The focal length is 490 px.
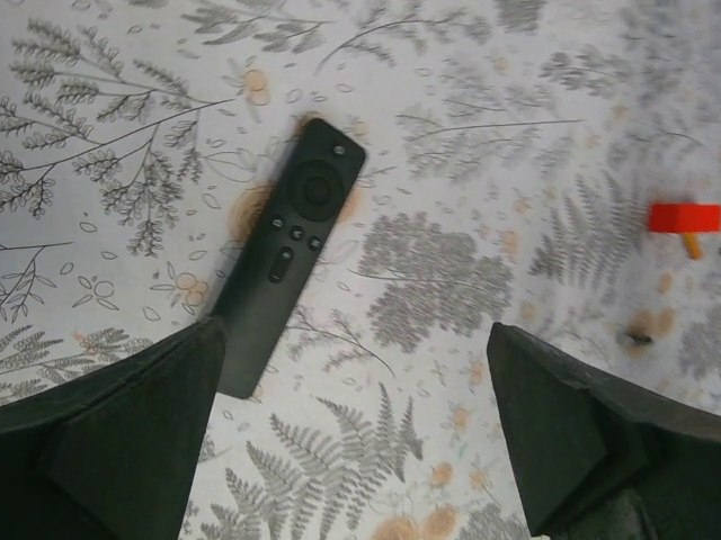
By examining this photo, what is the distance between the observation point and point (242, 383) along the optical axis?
0.249 metres

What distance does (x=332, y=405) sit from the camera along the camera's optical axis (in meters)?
0.292

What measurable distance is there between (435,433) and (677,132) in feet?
1.129

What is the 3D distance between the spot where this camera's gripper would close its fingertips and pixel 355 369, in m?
0.153

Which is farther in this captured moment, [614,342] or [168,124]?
[614,342]

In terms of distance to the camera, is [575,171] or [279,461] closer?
[279,461]

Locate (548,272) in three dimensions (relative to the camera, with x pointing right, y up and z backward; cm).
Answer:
(14.4, -0.2, -37.0)

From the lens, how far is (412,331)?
31.4 cm

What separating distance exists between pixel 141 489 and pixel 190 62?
20.0cm

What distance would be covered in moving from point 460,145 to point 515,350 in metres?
0.217

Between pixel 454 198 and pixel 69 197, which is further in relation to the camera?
pixel 454 198

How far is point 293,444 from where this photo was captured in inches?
11.13

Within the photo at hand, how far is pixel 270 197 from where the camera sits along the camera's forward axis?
9.78 inches

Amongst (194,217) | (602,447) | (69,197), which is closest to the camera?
(602,447)

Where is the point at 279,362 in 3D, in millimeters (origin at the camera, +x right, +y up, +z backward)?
(-45, -52, -272)

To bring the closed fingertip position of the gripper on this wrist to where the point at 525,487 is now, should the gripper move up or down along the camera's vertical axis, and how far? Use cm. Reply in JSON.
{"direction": "down", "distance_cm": 3.3}

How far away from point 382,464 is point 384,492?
0.83 inches

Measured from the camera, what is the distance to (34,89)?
0.662 feet

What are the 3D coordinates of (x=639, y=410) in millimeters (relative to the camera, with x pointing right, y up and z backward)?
(46, -23, -80)

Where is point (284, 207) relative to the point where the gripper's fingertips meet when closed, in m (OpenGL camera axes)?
(-0.037, 0.052, -0.100)

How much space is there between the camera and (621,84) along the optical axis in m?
0.383

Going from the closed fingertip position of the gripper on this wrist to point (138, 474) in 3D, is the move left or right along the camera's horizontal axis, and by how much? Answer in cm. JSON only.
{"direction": "left", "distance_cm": 4.2}

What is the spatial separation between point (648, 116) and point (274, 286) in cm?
35.4

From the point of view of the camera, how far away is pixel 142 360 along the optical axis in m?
0.107

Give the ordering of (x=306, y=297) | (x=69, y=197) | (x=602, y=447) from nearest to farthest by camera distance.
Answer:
(x=602, y=447)
(x=69, y=197)
(x=306, y=297)

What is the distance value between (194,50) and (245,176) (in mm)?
63

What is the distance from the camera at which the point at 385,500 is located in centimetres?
32.2
